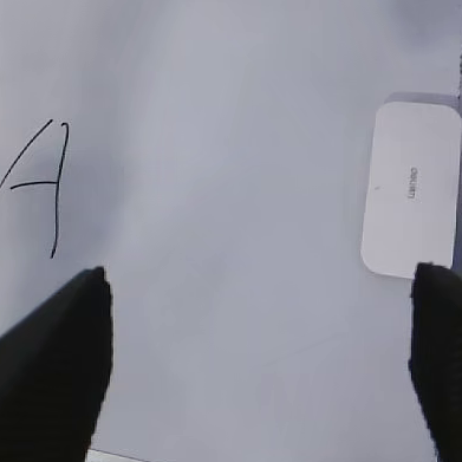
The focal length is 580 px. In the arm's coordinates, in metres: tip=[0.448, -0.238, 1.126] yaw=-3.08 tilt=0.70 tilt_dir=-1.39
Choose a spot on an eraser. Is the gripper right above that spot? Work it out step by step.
Eraser: pixel (414, 187)
Going straight down, the gripper lands at: (292, 327)
Offset right in the image ≈ 0.092 m
Offset up in the image ≈ 0.100 m
Image right, in the arm's axes = (cos(yaw), sin(yaw)) = (cos(-3.08), sin(-3.08)) = (-0.998, -0.062)
Image up, in the arm's axes = (-sin(yaw), cos(yaw)) = (0.062, -0.998)
Move = offset right × image right + offset up × image up = 0.092 × (-0.998, -0.062) + 0.100 × (0.062, -0.998) = (-0.086, -0.106) m
Target = tip + move = (0.448, -0.238) + (-0.086, -0.106) = (0.362, -0.344) m
Distance to move = √((-0.086)² + (-0.106)²) = 0.136 m
Lined up (within 0.02 m)? 0.136 ≥ 0.02, so no
